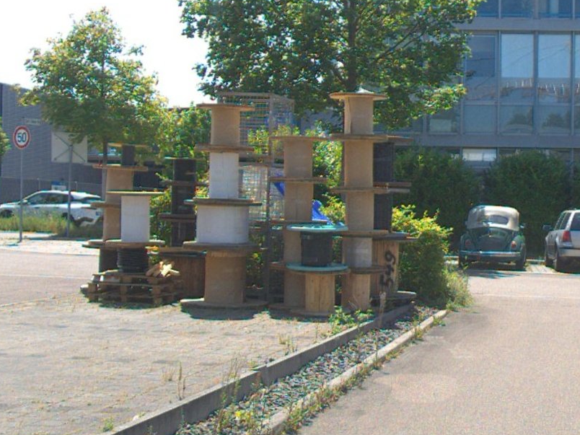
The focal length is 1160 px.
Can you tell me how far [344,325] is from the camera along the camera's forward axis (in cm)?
1354

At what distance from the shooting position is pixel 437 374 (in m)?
11.0

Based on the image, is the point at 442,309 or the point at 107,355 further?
the point at 442,309

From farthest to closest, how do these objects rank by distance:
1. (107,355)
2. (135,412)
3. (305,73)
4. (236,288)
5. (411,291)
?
(305,73) → (411,291) → (236,288) → (107,355) → (135,412)

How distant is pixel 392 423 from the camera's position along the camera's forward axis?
861 cm

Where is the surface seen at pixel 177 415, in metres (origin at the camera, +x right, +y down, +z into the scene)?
(-0.71, 1.21, 7.60)

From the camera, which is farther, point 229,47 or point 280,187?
point 229,47

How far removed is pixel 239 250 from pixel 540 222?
19.8 meters

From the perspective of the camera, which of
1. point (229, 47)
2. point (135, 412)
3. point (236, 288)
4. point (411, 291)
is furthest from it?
point (229, 47)

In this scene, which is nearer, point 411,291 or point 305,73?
point 411,291

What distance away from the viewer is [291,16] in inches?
1072

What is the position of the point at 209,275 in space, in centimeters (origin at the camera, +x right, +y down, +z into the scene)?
(-108, 75, 1610)

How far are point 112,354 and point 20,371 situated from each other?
1.25 meters

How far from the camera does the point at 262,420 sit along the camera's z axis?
7514mm

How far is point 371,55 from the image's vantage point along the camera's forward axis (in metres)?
32.4

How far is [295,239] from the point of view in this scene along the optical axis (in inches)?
625

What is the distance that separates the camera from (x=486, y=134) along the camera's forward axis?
37457mm

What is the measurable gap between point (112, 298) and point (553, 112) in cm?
2370

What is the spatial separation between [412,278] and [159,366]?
26.5 ft

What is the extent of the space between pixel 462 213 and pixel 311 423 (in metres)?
25.4

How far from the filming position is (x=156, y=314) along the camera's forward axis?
15106 mm

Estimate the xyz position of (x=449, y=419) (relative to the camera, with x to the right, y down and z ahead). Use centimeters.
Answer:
(119, 145, 867)

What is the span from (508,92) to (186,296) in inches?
900
